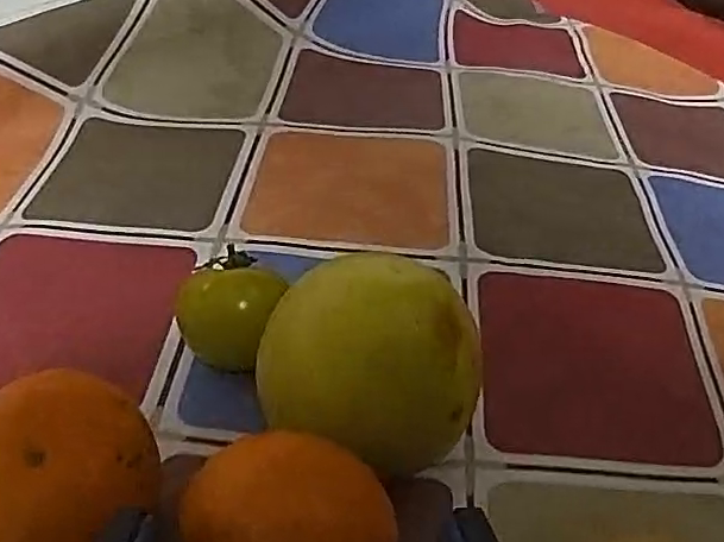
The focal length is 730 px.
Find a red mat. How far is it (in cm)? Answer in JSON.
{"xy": [663, 20], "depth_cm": 40.6}
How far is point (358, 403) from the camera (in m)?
0.137
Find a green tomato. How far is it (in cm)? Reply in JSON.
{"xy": [232, 312], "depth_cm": 17.2}
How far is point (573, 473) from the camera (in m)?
0.165
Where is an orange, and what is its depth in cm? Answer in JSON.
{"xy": [289, 537], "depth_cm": 11.7}
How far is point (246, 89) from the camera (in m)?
0.299
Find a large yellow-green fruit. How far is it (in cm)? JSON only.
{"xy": [366, 365], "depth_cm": 13.6}
